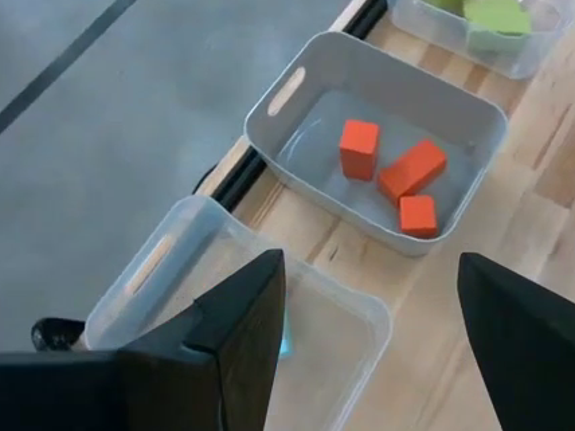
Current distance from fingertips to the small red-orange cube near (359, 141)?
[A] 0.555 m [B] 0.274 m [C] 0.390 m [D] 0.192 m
B
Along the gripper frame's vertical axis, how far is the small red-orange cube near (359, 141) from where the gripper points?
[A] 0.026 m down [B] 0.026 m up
A
